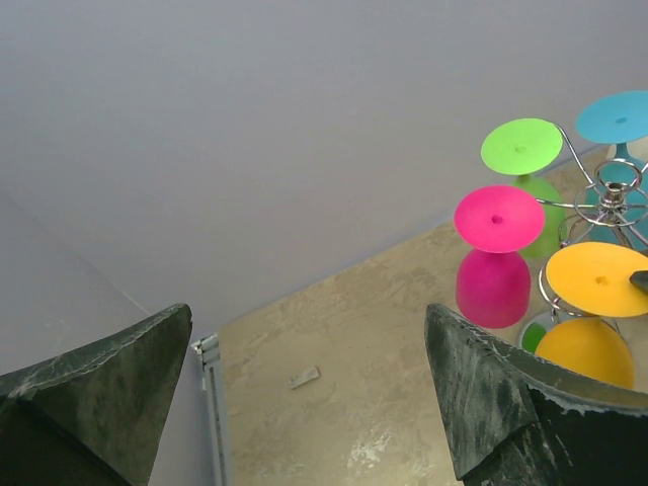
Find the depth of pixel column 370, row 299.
Approx. 755 millimeters
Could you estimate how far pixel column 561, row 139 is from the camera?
Approx. 381 millimeters
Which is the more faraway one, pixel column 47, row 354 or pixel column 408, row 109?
Pixel column 408, row 109
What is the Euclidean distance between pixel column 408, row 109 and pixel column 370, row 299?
Approx. 347 millimeters
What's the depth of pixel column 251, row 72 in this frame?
Approx. 537 millimeters
